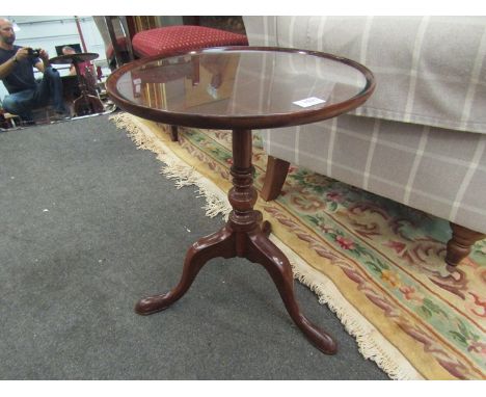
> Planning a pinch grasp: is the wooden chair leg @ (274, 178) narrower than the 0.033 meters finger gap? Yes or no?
no
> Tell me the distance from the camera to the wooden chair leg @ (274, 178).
1.30 meters
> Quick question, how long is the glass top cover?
0.48 meters
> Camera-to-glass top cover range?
0.86 meters
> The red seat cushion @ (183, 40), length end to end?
0.39 meters
